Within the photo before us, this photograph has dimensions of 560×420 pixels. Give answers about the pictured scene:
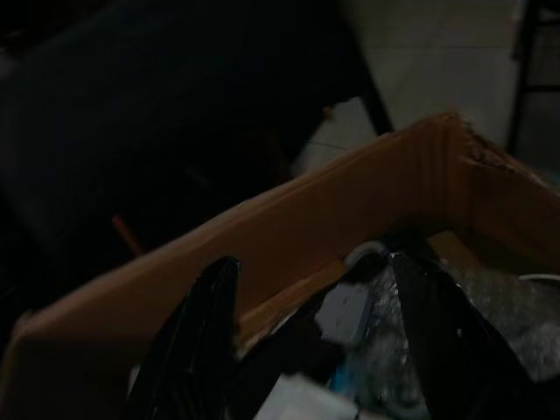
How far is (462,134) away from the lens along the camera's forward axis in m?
0.304

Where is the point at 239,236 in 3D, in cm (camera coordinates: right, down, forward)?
(-4.0, 2.2, 30.2)

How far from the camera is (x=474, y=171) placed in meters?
0.318

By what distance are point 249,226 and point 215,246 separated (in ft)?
0.111

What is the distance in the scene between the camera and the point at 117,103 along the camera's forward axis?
34.1cm

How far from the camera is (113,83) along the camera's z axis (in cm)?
33.4

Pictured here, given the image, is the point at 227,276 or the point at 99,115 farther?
the point at 99,115

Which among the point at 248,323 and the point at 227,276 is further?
the point at 248,323

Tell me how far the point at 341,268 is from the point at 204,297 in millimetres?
287

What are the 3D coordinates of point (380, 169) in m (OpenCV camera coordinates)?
(0.082, -0.036, 0.309)

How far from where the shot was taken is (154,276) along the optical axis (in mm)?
300

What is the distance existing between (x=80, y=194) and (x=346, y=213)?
0.902 feet

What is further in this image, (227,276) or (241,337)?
(241,337)

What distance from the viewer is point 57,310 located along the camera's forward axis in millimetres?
292

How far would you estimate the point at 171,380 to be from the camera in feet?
0.215

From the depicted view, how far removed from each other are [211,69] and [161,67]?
47mm

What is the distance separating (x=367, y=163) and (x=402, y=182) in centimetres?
4.9

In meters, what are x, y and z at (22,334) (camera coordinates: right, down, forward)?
(-0.218, 0.102, 0.288)

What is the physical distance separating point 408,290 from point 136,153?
34.3 centimetres

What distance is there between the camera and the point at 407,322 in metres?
0.097

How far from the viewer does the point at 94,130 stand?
1.130 ft
